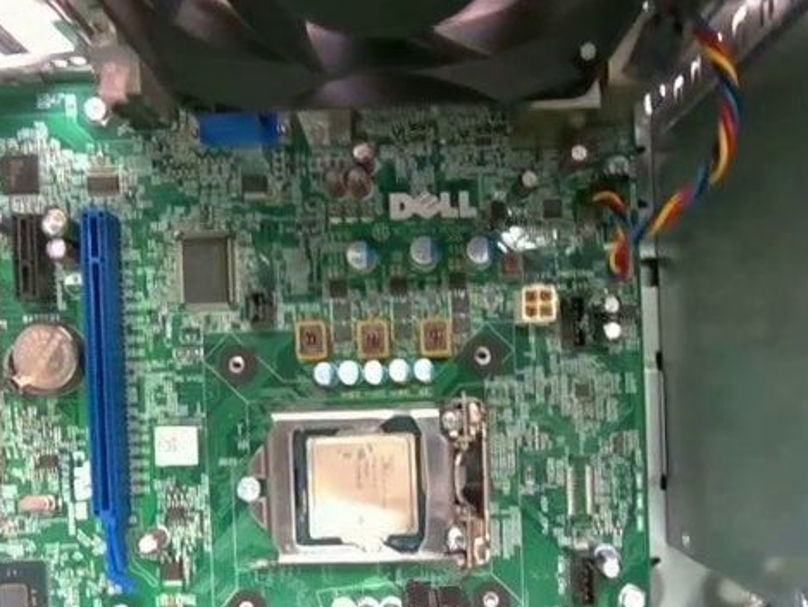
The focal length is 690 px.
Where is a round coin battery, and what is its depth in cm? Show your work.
Location: (40, 357)
Edges: (7, 358), (81, 358)
Apparent size = 81 − 7 = 74 px
True size ≈ 2.3 cm
Depth = focal length × true size ÷ apparent size = 690 × 2.3 ÷ 74 = 21.4 cm
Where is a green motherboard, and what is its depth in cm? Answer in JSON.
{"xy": [271, 231], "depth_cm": 20.9}
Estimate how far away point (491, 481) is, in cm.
21.1
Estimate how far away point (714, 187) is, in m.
0.179
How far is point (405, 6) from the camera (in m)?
0.118
